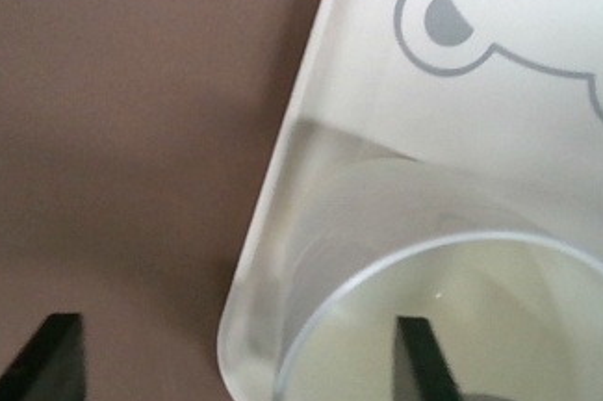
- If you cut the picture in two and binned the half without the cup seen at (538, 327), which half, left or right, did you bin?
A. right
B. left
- B. left
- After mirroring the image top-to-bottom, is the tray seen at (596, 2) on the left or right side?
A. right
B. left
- A. right
